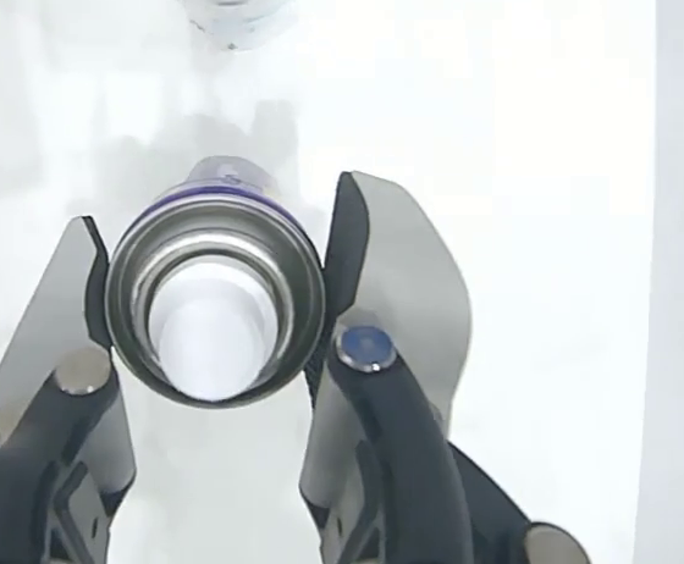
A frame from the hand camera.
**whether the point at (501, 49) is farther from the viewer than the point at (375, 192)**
yes

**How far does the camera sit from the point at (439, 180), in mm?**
222 mm

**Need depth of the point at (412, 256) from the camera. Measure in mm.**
104 mm

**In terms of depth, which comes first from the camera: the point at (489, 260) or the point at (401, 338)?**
the point at (401, 338)

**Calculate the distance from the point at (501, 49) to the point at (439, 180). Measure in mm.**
51 mm

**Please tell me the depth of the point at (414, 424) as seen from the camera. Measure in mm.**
85 mm

